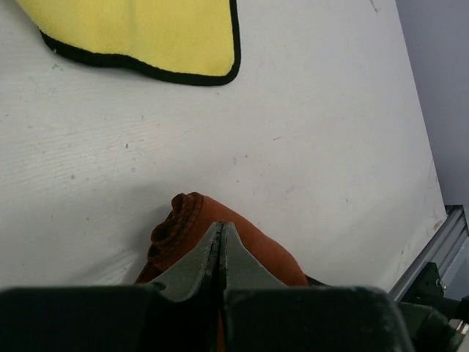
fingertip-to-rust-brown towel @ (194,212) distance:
60 millimetres.
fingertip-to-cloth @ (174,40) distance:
183 millimetres.
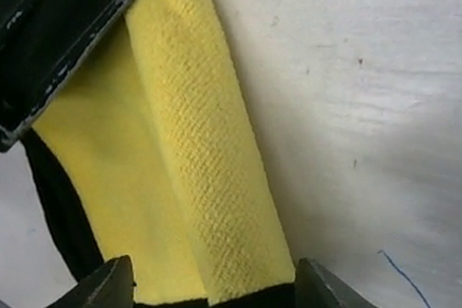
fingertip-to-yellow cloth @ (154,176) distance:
80 millimetres.
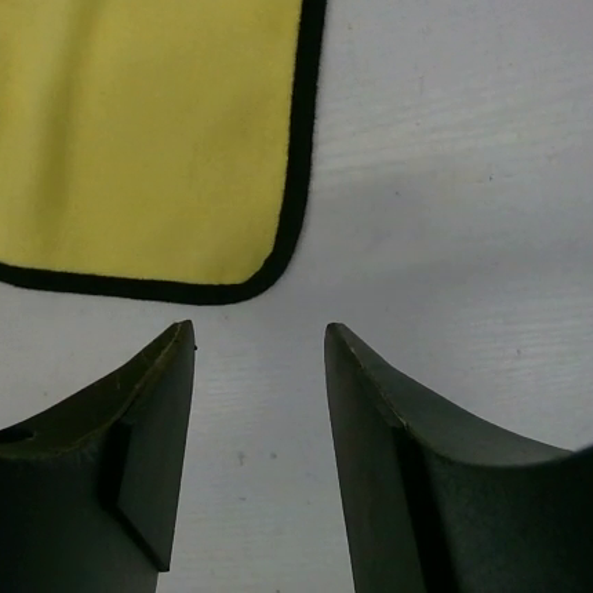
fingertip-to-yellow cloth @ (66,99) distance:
152 millimetres.
